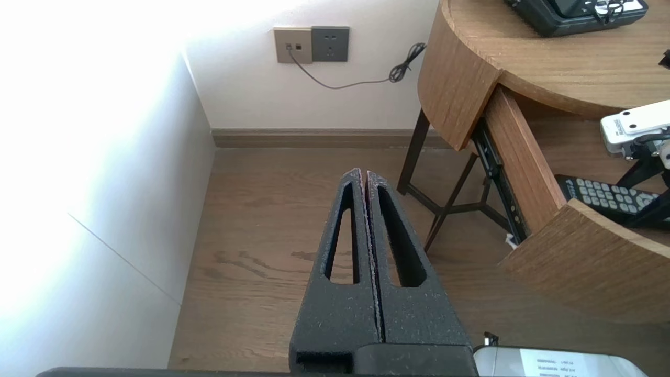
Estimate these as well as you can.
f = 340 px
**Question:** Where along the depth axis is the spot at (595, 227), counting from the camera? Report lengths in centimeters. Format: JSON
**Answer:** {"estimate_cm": 30.2}

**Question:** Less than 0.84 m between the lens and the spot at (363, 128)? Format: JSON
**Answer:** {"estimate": false}

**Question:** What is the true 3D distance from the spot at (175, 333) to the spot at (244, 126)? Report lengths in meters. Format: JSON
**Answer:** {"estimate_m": 0.596}

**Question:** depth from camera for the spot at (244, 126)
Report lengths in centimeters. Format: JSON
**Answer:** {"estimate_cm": 104.2}

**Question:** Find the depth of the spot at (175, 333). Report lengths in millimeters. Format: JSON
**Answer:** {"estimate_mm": 787}

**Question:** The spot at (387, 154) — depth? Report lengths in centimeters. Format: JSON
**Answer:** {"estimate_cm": 109.8}

